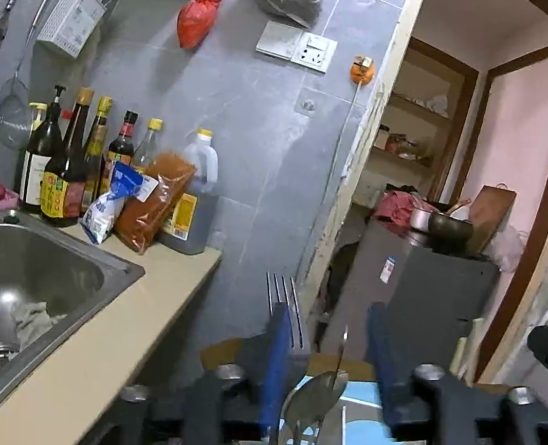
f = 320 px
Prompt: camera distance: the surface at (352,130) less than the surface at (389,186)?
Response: yes

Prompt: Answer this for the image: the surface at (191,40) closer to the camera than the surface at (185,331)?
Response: yes

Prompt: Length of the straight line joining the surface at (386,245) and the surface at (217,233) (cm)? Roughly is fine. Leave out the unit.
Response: 82

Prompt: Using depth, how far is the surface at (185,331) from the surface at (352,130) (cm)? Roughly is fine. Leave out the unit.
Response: 66

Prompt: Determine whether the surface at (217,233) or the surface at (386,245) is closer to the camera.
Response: surface at (217,233)

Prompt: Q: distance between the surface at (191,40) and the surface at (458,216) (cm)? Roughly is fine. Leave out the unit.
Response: 122

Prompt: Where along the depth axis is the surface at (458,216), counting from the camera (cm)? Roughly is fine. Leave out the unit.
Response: 121

